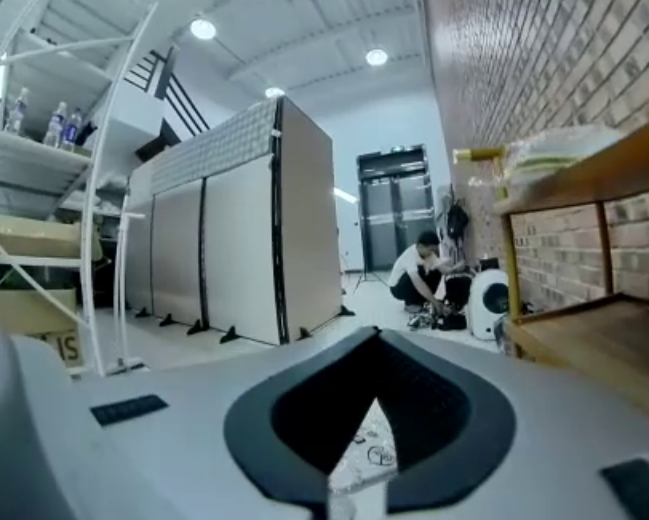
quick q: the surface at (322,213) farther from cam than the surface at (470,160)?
yes
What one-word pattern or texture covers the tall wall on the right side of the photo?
Brick
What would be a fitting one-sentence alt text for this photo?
A person in a white top crouches on the floor of a high-ceilinged room, seen past a gripper, with partition panels on the left and a wall with shelving on the right.
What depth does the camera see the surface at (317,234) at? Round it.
201cm
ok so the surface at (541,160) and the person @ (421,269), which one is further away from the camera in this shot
the person @ (421,269)
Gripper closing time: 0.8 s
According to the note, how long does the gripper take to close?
The gripper takes 0.8 s to close.
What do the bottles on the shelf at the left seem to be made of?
Clear plastic
